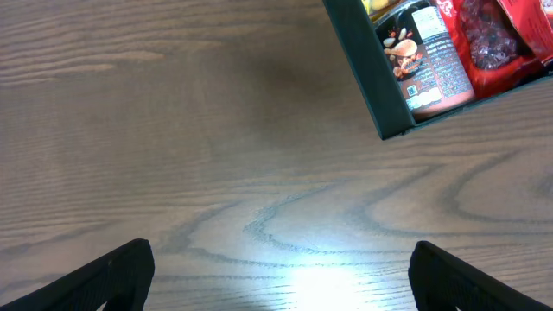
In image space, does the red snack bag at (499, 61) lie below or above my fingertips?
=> above
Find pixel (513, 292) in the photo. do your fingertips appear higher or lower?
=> higher
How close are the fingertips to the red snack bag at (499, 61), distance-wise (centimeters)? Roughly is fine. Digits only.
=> 28
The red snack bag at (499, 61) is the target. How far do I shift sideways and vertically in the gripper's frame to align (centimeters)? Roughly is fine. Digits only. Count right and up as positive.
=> [20, 4]
